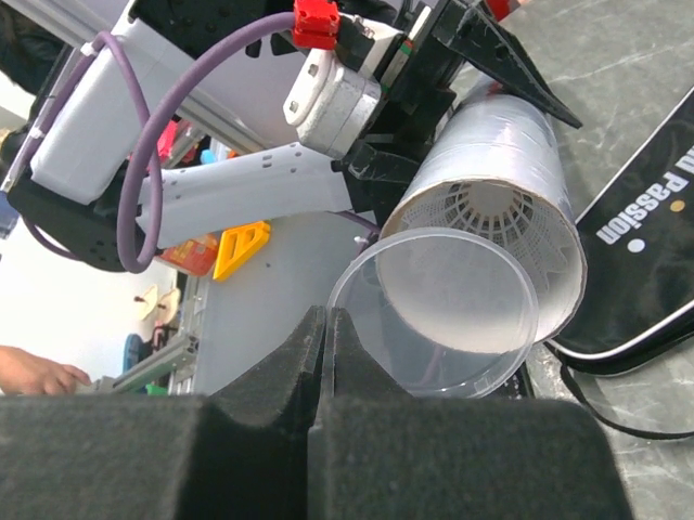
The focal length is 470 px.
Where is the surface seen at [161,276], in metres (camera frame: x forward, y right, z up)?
(2.618, -1.038, -0.093)

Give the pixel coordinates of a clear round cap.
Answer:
[444, 310]

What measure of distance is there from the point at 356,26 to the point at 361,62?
0.015m

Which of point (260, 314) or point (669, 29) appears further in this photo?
point (260, 314)

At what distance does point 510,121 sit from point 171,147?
127.3cm

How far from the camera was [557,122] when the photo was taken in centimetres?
45.6

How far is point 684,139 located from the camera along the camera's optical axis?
34.9 centimetres

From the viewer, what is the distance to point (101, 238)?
410 mm

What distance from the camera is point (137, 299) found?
2630 mm

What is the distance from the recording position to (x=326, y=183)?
41.5 cm

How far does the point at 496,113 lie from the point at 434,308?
0.122 meters

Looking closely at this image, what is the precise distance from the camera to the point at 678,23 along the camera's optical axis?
0.410 metres

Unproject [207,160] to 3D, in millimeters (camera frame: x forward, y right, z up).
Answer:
(1063, -316, 225)

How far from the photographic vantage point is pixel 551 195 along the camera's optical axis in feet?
0.478

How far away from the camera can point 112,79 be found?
0.320 metres

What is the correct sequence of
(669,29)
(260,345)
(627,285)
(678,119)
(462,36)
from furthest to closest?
(260,345) → (669,29) → (678,119) → (627,285) → (462,36)

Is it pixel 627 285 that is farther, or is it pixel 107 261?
pixel 107 261

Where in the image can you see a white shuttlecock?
[491, 211]

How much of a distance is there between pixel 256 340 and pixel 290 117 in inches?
18.67
